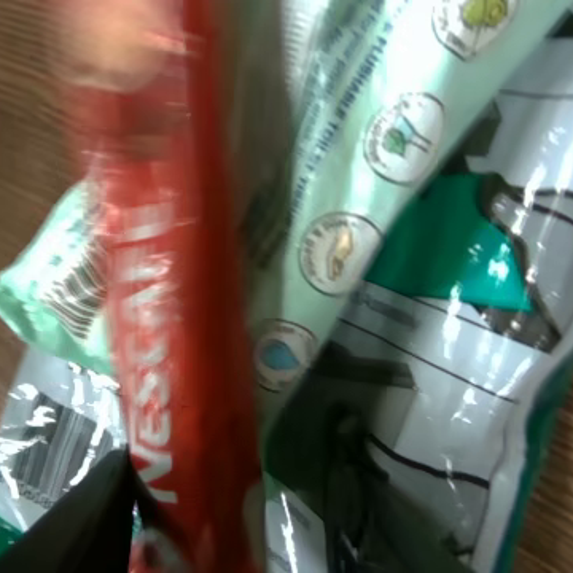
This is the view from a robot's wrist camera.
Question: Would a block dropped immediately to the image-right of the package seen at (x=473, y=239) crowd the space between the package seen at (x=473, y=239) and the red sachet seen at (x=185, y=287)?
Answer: No

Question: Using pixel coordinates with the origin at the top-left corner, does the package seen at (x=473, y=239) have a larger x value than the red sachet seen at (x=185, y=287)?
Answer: Yes

